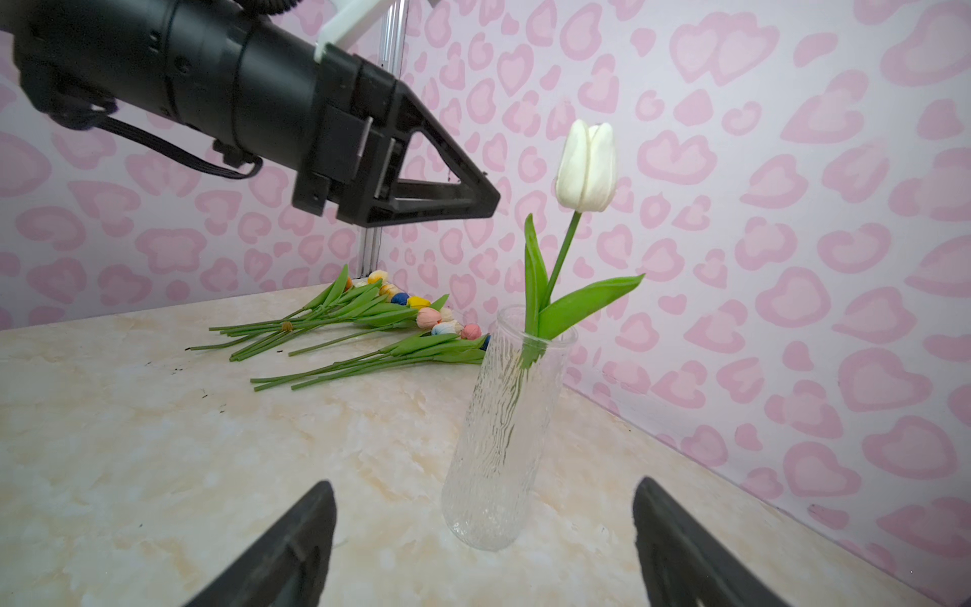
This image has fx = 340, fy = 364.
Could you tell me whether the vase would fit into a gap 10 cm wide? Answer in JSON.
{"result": true}
